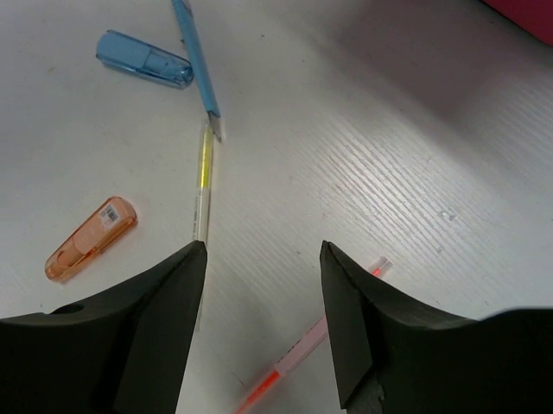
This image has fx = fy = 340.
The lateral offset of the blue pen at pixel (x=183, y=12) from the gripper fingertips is 66 mm to the left.
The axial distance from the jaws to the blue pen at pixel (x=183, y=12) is 196 mm.
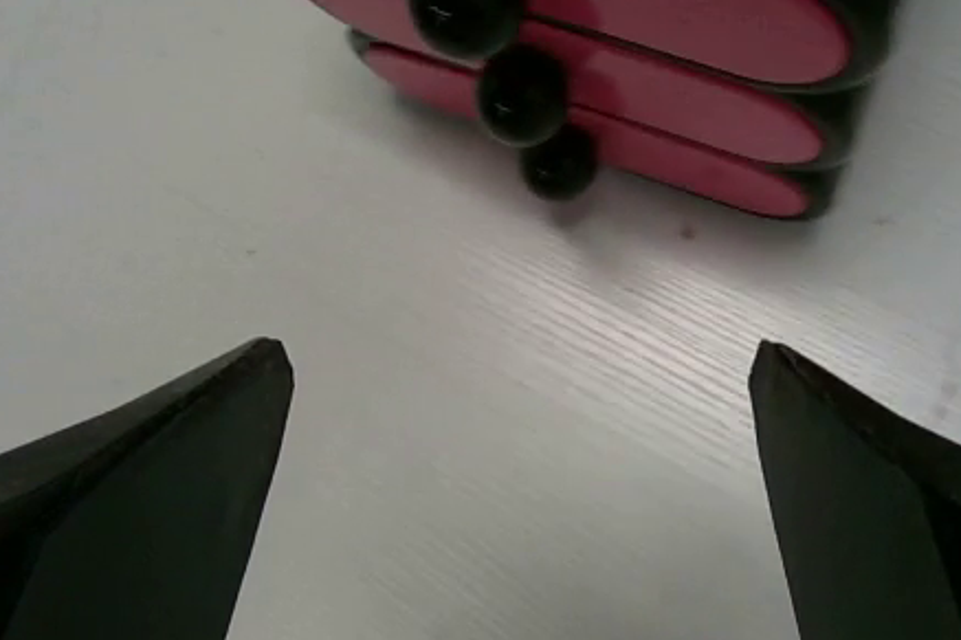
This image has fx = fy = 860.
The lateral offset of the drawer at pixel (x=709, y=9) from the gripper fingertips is 39 mm to the right.
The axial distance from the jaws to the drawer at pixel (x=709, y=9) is 80 mm.
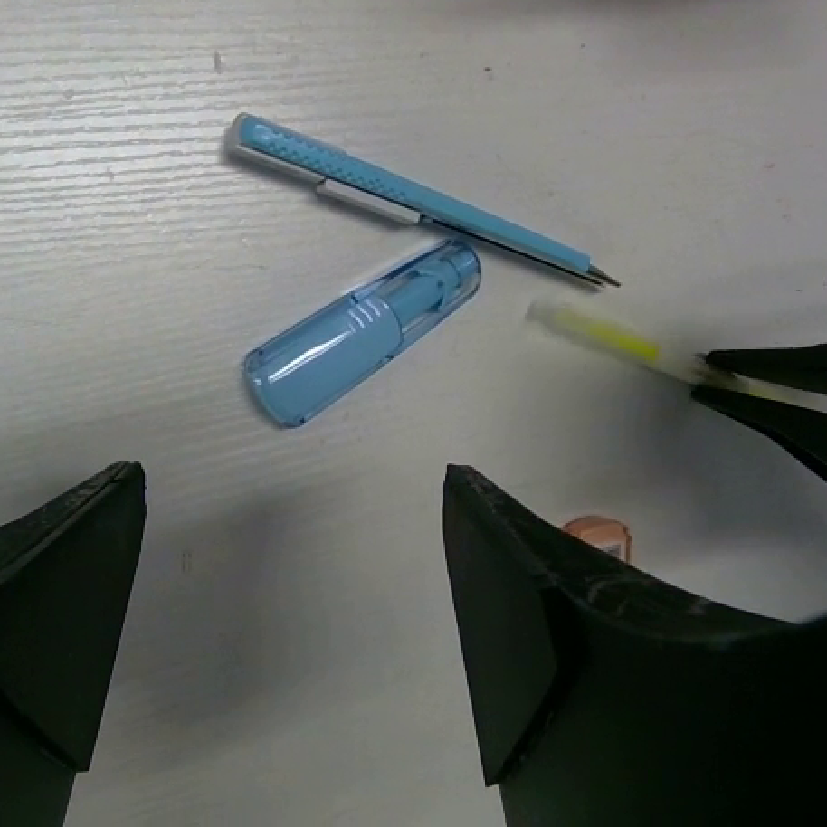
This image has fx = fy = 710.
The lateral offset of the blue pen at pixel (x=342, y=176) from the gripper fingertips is 13 mm to the right.
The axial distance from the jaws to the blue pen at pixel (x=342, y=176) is 102 mm.
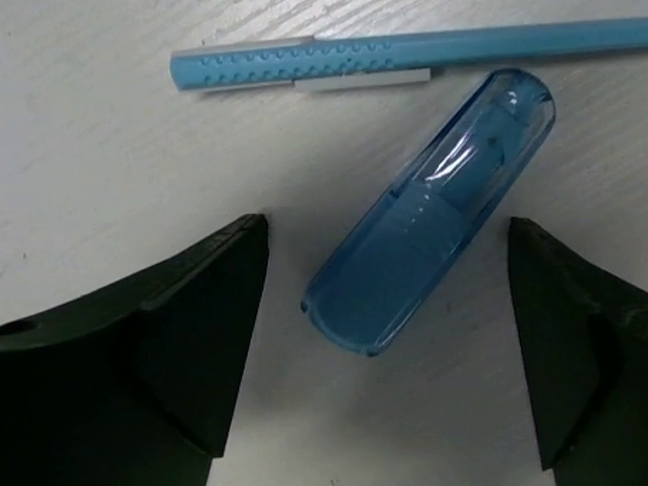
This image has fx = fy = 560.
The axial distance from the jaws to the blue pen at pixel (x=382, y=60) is 18 mm.
